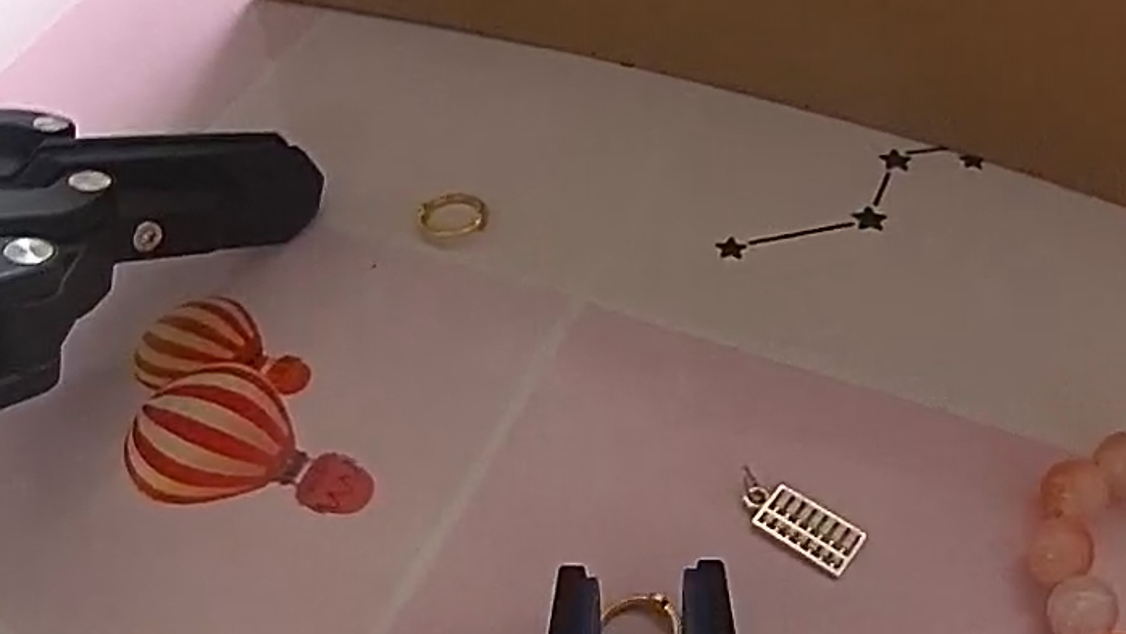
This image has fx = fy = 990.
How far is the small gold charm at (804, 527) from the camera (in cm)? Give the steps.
True size ≈ 1.8 cm
Edge pixels: (742, 491), (853, 557)
Size in the image = sqrt((853 - 742)^2 + (557 - 491)^2) = 129 px
Distance = focal length * true size / size in the image = 990 * 1.8 / 129 = 13.8 cm
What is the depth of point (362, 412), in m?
0.151
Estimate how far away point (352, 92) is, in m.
0.199
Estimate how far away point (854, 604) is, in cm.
12.9
